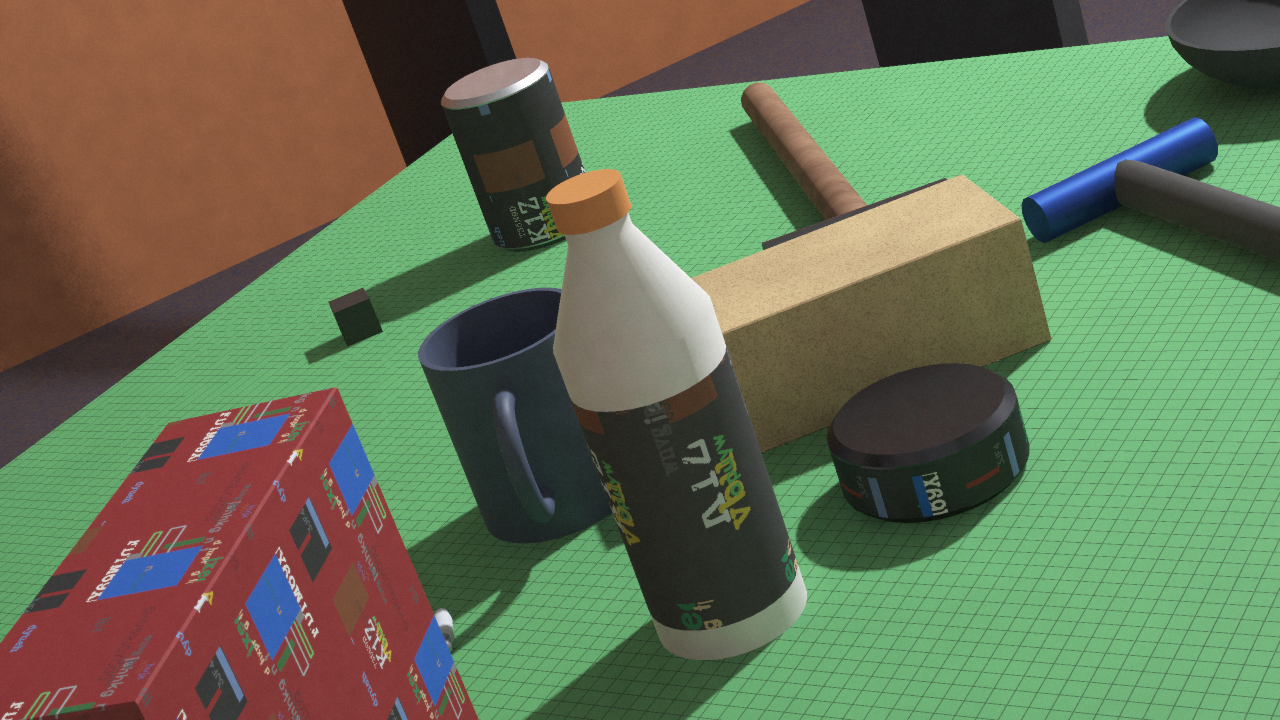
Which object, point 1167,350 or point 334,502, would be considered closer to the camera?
point 334,502

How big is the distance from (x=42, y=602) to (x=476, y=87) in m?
0.743

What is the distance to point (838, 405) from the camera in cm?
94.2

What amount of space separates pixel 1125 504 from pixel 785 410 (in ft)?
0.616

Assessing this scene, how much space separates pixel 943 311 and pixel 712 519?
0.219 meters

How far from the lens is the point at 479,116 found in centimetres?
124.8

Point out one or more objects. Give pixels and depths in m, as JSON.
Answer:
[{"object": "mug", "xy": [514, 417], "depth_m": 0.879}]

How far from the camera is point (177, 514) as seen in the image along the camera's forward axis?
594 millimetres

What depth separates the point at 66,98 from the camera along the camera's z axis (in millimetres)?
3709

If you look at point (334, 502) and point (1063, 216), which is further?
point (1063, 216)

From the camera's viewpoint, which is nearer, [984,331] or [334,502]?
[334,502]

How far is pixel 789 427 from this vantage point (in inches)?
37.02

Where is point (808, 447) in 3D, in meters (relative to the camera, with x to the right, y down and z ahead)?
(0.080, 0.042, 0.934)

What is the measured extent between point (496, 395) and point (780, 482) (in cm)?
13.9

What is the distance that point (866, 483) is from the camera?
842mm

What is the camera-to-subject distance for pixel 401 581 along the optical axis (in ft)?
2.175

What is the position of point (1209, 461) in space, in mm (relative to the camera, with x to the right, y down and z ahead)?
(237, 42, 815)

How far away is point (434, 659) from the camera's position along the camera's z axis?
0.676 metres
